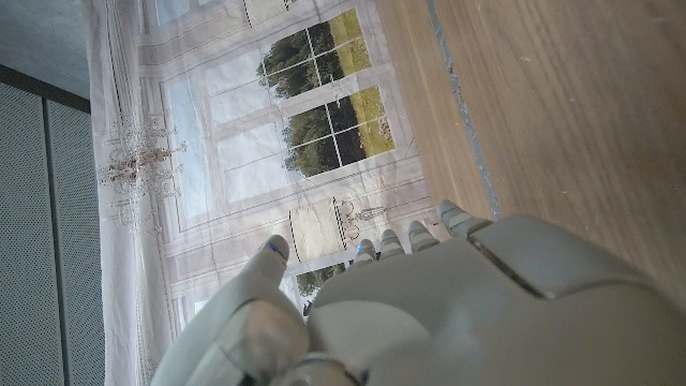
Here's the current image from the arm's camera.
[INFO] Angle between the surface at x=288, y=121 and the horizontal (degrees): 89 degrees
